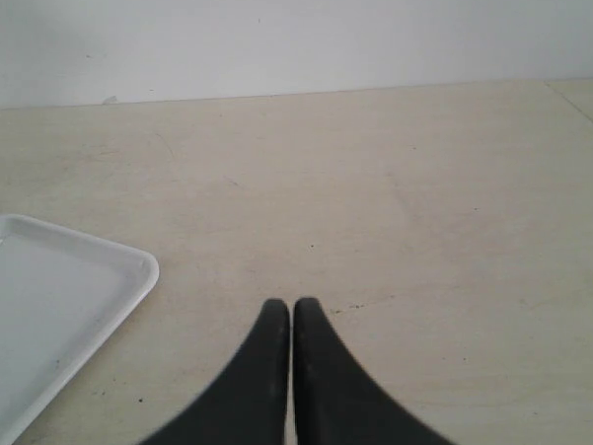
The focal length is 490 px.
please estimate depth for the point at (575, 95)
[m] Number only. 0.610
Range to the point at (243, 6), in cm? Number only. 57.1
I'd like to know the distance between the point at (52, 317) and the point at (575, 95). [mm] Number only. 627
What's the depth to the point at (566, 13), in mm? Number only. 593
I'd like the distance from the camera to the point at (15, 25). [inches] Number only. 22.7
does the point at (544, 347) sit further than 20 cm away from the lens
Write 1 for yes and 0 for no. 1
